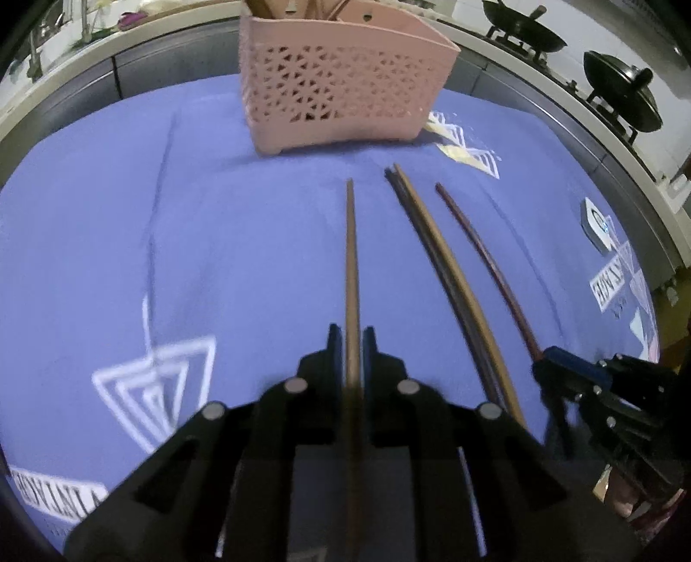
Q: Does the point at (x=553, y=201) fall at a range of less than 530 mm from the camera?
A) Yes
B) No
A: A
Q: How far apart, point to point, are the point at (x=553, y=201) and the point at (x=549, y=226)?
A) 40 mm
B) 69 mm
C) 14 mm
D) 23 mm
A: B
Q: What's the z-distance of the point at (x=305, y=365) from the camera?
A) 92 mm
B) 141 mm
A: A
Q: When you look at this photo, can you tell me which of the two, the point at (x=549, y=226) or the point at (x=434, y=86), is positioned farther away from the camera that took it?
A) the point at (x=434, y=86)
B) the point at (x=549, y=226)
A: B
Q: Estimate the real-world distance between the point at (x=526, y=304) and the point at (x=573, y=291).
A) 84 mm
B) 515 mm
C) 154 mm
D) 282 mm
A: A
